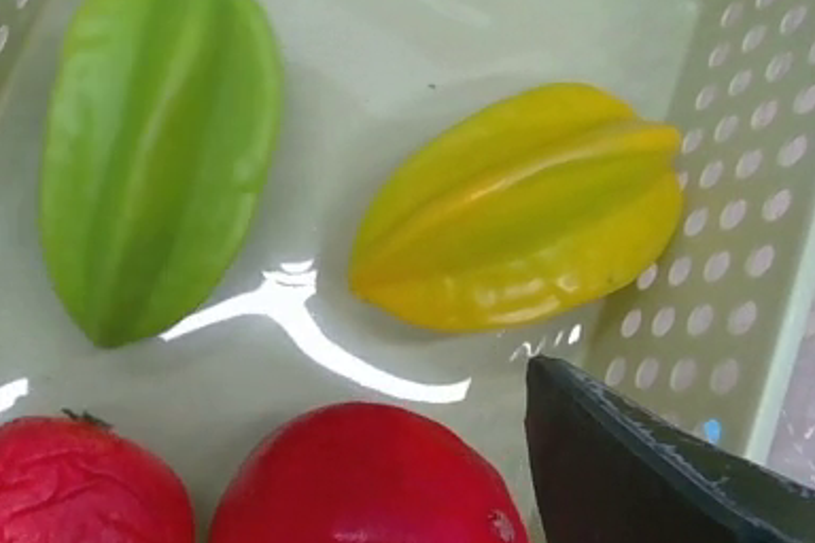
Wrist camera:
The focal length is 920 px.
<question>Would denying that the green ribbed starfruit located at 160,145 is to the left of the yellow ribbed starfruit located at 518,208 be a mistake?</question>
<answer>yes</answer>
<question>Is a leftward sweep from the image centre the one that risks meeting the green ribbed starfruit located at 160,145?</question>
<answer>yes</answer>
